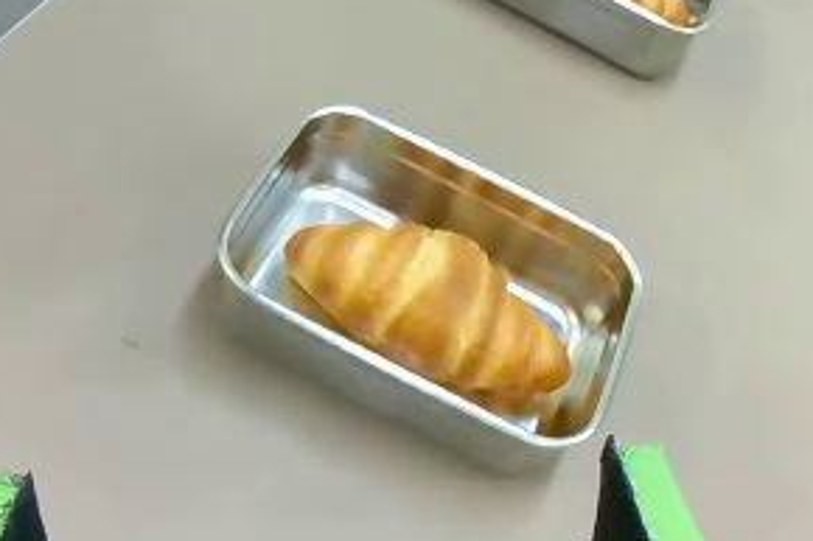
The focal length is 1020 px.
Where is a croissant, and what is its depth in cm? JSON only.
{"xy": [407, 290], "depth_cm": 45.7}
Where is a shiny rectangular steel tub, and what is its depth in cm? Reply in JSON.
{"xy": [346, 169], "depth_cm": 50.7}
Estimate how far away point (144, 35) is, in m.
0.58
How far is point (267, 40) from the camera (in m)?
0.59
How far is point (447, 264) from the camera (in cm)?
46.6
